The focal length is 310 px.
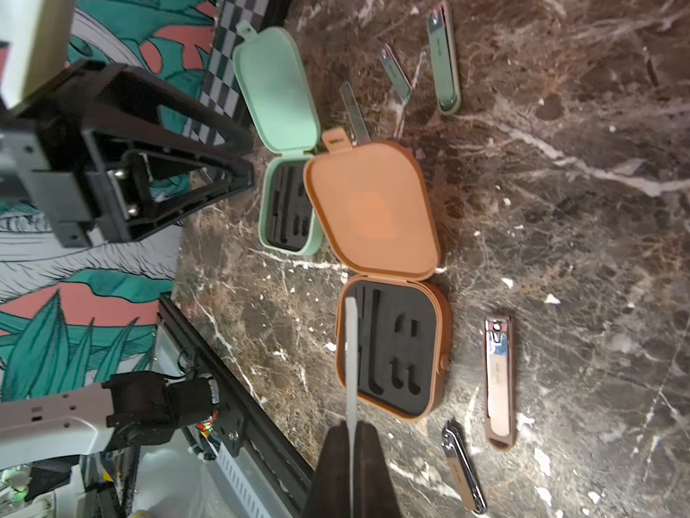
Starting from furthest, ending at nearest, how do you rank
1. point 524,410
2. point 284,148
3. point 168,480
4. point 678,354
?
1. point 168,480
2. point 284,148
3. point 524,410
4. point 678,354

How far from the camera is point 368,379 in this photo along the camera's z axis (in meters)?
0.280

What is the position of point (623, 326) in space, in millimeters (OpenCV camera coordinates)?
(164, 37, 178)

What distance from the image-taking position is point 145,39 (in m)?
0.564

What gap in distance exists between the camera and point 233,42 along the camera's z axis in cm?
46.0

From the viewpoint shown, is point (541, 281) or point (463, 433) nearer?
point (541, 281)

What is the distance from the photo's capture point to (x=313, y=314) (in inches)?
13.99

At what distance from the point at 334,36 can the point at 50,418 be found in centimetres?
51.0

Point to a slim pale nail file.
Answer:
[350,360]

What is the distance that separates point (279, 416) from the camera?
387 millimetres

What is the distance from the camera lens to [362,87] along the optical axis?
0.324 metres

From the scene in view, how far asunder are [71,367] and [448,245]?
0.756m

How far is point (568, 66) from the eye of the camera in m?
0.204

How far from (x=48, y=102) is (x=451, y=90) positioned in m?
0.255

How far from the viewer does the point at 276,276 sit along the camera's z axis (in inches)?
16.00

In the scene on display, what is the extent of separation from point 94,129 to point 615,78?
0.286 metres

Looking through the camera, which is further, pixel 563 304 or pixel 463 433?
pixel 463 433

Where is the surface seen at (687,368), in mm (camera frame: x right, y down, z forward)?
(183, 54, 160)
